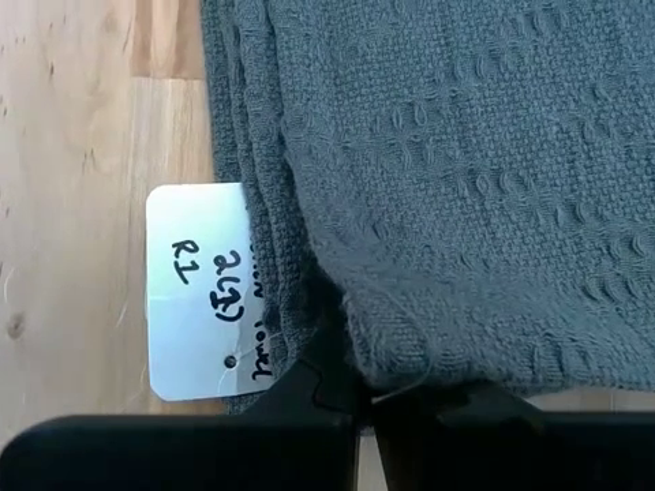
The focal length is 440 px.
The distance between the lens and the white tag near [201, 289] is 11.0 cm.
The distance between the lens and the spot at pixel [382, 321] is 9.0 cm.
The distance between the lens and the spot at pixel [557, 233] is 11.5 cm.
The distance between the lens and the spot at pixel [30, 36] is 11.4 cm.
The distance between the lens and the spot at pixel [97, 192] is 11.1 cm.
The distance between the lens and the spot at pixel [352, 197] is 11.3 cm.
